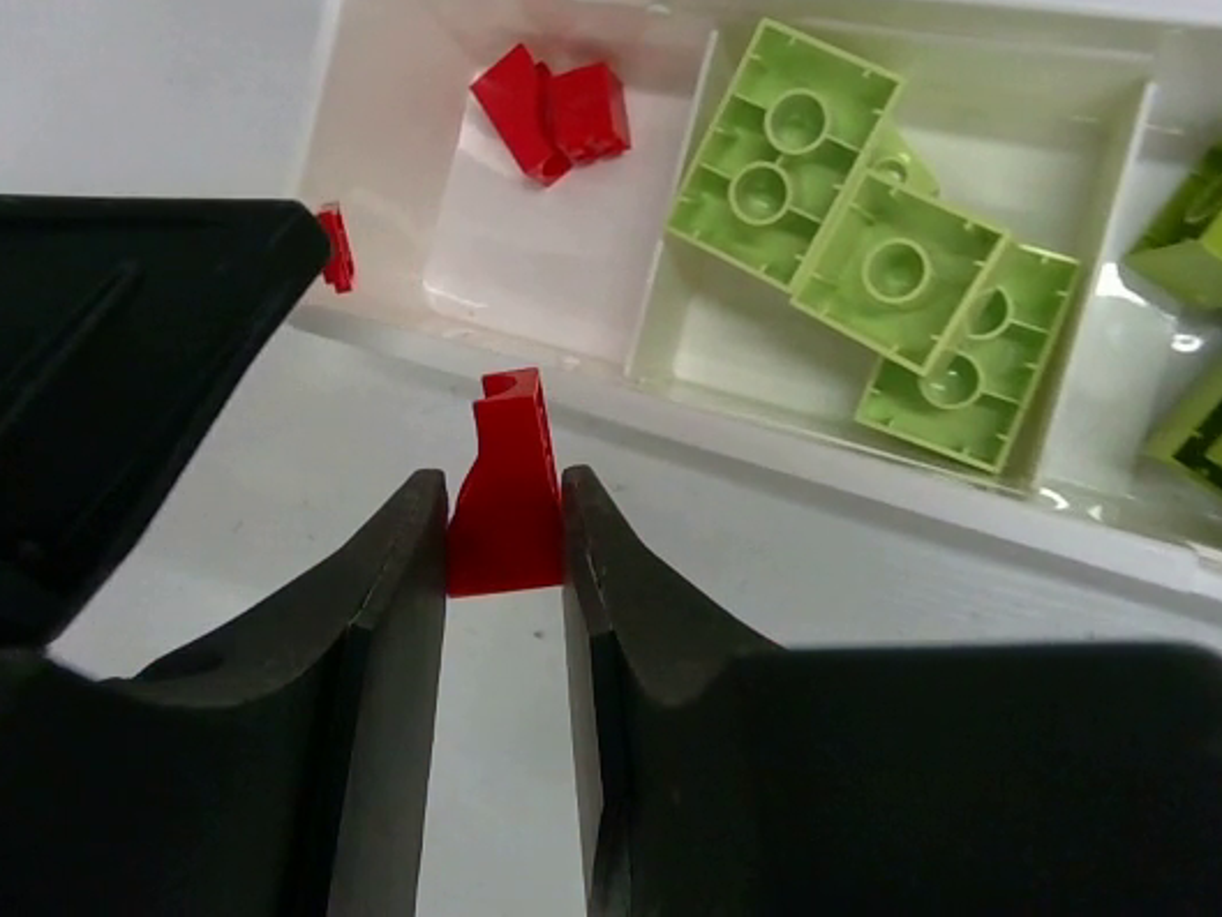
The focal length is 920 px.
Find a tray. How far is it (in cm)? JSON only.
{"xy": [788, 453], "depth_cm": 17.3}
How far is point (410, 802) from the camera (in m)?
0.106
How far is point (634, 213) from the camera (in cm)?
24.8
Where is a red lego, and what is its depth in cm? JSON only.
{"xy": [504, 474], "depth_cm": 14.3}
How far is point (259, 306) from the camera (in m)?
0.153
